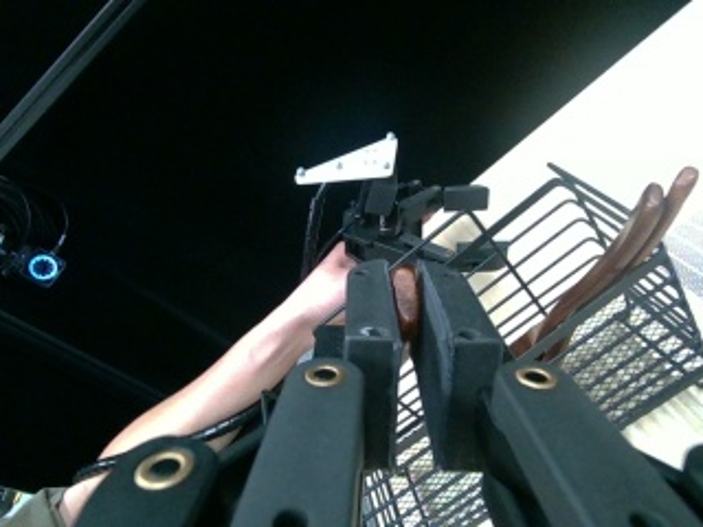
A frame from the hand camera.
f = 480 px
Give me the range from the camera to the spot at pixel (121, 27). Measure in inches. 32.7 in.
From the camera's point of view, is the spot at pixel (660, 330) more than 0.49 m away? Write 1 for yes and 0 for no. 0
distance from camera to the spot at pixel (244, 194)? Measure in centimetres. 112.4 cm.
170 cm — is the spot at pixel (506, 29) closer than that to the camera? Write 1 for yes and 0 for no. 1
